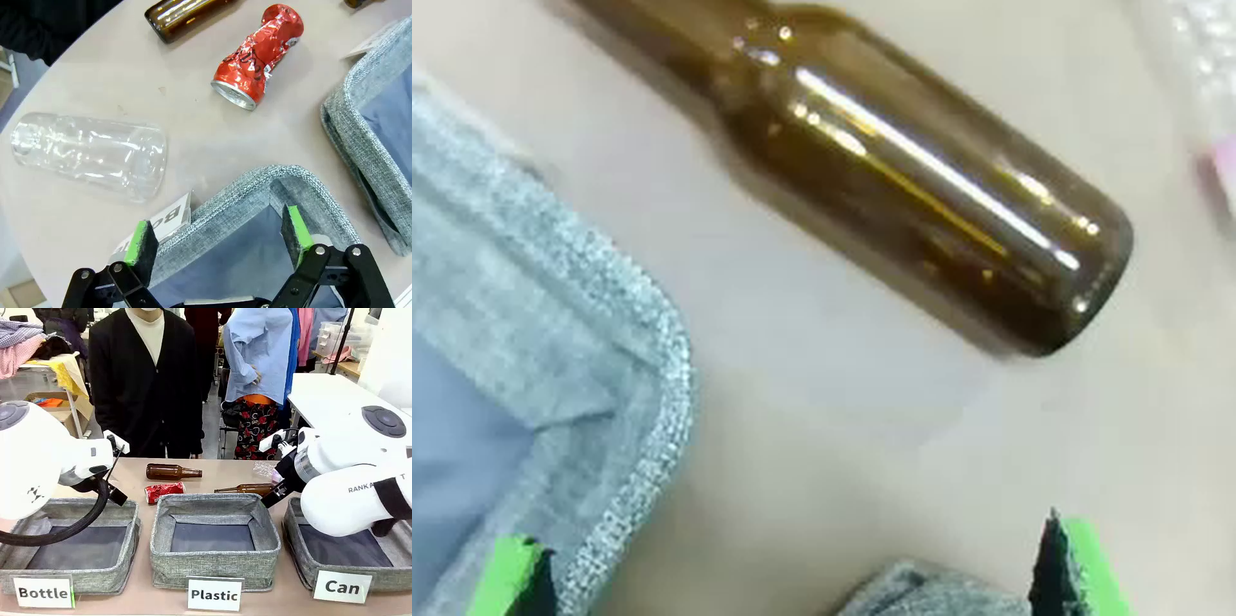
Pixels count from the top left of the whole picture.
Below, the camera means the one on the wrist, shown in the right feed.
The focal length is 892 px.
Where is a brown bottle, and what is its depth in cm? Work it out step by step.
Position in the image: (839, 132)
Endpoints: (772, 177), (876, 35)
Apparent size = √((876 − 772)² + (177 − 35)²) = 176 px
Real size ≈ 4.9 cm
Distance = focal length × real size / apparent size = 892 × 4.9 / 176 = 24.8 cm
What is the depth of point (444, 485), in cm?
24.3
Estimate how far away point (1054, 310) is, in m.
0.237
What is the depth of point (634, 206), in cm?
26.5
